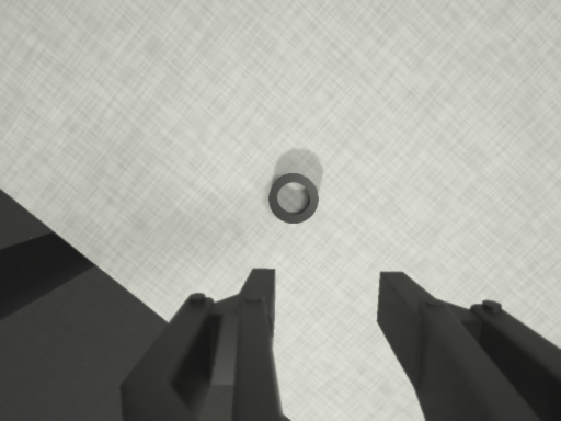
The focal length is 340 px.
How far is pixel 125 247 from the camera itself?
14.16 inches

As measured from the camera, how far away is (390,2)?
12.65 inches

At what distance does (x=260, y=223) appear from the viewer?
0.35 m

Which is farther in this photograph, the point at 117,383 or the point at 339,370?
the point at 117,383

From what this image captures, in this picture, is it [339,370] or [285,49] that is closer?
[285,49]

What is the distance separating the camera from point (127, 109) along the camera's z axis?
13.31 inches

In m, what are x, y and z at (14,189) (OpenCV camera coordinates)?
(-0.272, -0.022, 0.351)

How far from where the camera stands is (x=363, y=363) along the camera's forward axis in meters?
0.38

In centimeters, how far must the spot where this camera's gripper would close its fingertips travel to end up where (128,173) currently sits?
28.8

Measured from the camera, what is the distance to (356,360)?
377mm

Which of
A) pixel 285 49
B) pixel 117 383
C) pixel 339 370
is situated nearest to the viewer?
pixel 285 49

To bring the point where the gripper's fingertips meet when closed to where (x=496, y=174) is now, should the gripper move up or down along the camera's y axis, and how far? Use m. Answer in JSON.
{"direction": "up", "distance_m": 0.067}

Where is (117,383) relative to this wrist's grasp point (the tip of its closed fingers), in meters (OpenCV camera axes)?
(-0.567, 0.552, 1.034)

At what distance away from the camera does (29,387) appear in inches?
45.90

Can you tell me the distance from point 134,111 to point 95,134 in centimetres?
4.6

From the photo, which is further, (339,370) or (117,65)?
(339,370)

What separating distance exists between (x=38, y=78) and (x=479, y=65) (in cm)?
42.6

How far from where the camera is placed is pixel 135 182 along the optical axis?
34.9 cm

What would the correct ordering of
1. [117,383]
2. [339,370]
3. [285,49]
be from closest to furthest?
[285,49], [339,370], [117,383]

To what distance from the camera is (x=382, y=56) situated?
329mm

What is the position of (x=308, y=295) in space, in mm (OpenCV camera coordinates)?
(30, 91, 366)

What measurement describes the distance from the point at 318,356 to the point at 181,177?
243 mm

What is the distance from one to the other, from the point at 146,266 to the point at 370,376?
0.27 metres

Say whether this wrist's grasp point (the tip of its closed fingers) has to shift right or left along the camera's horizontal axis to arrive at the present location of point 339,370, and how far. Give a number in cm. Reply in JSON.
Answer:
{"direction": "right", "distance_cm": 4.8}

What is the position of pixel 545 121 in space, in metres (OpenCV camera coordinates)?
(0.259, -0.088, 0.336)

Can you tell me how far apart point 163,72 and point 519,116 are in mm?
350

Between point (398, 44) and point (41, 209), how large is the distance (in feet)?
1.29
